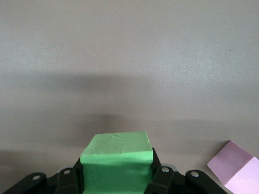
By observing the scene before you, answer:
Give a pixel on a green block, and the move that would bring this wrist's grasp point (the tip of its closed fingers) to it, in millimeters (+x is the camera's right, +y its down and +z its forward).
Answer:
[117, 161], offset (1, -11, -47)

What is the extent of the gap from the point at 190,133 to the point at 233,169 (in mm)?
79

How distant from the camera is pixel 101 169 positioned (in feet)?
0.39

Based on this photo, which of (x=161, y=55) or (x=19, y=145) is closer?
(x=161, y=55)

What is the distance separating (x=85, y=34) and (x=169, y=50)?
14.4cm

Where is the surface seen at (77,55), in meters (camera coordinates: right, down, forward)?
(-0.093, -0.074, 0.271)

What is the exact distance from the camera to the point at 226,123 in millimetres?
275

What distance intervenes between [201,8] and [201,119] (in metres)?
0.18

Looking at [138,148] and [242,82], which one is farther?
[242,82]

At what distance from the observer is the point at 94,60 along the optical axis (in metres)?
0.27

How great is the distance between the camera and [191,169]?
0.29m

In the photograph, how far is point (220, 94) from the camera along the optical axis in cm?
26.8

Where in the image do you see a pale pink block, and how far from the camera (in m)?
[239, 169], 0.229 m

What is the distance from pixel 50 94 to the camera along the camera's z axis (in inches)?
11.16

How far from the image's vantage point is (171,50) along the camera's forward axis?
26.2 cm

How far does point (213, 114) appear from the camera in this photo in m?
0.27

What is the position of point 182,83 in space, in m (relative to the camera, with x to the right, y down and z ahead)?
(0.090, -0.024, 0.269)

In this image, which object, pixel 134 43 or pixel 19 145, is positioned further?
pixel 19 145

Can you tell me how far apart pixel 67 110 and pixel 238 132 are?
1.017 feet
